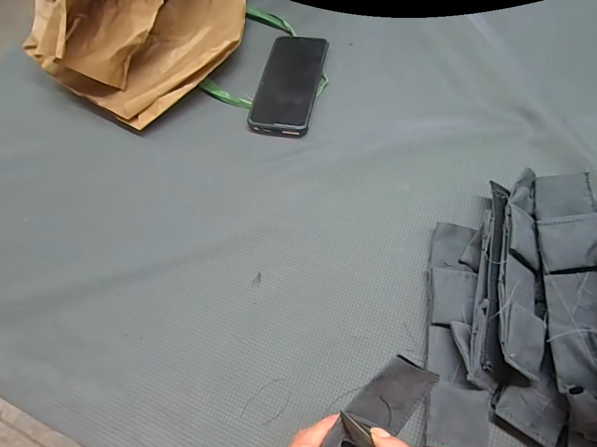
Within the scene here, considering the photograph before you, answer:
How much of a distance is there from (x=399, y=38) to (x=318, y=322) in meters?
0.422

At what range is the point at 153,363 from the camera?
32.6 centimetres

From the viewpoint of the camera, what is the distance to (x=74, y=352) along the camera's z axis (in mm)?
334

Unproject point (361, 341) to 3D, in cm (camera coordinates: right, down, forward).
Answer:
(6.0, 11.1, 32.1)

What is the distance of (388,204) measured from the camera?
37.8 cm

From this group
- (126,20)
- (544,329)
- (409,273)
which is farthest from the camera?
(126,20)

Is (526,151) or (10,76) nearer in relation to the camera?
(526,151)

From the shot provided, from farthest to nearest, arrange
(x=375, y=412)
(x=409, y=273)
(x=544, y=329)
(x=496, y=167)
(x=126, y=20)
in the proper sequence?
(x=126, y=20) → (x=496, y=167) → (x=409, y=273) → (x=544, y=329) → (x=375, y=412)

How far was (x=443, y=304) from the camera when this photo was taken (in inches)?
12.20

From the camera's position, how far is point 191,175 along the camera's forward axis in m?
0.405

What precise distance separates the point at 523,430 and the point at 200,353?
11.08 inches

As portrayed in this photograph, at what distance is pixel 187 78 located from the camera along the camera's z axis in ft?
1.434

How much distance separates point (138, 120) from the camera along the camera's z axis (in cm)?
43.6

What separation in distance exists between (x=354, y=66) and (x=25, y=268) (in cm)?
47.2

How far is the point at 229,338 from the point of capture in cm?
32.8

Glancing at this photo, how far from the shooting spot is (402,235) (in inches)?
14.26

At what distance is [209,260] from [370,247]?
0.555ft

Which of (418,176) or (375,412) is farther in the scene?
(418,176)

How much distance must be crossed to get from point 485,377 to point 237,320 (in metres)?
0.220

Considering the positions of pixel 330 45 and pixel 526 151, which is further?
pixel 330 45

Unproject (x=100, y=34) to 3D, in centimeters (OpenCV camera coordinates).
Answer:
(-26.1, -25.0, 44.9)

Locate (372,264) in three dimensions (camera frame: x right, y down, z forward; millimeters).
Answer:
(77, 42, 351)

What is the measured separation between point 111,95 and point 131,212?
19.1 cm
